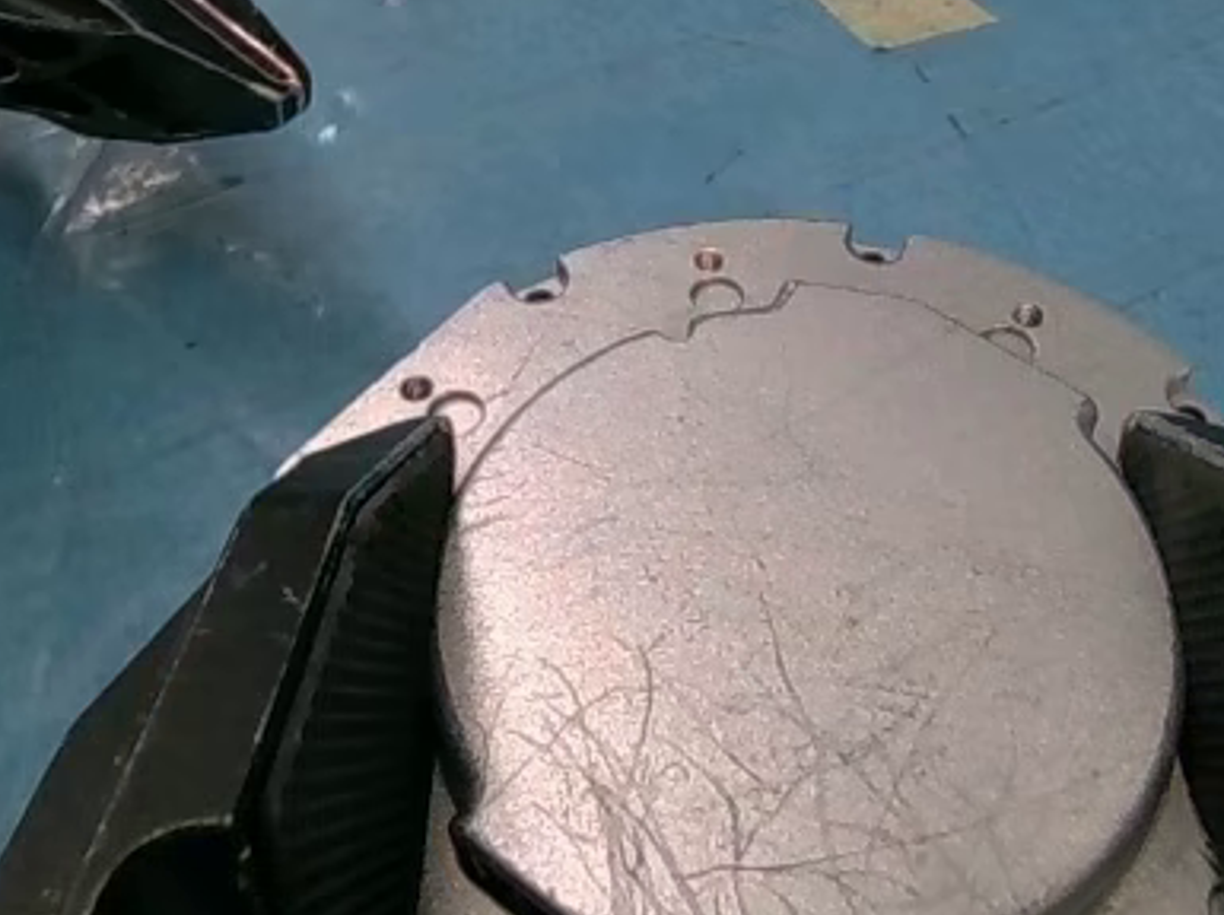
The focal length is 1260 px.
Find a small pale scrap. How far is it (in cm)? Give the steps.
Pixel: (891, 17)
Endpoints: (829, 10), (994, 21)
Span in the image = √((994 − 829)² + (21 − 10)²) = 165 px
Actual span ≈ 2.9 cm
Depth = focal length × actual span / span in the image = 1260 × 2.9 / 165 = 22.1 cm
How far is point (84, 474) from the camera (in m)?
0.152
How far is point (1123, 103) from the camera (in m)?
0.202
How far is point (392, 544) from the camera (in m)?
0.085
